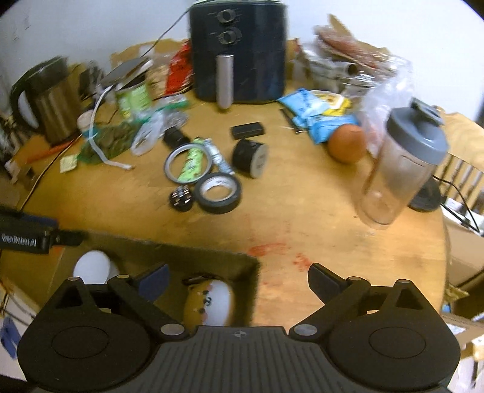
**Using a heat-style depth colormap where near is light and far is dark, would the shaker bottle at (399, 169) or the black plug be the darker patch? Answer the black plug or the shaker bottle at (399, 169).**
the black plug

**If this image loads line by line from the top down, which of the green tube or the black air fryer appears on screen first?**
the black air fryer

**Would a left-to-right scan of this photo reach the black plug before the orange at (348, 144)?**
yes

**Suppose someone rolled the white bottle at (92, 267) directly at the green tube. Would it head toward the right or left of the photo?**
right

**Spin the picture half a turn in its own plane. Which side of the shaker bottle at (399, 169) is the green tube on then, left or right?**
right

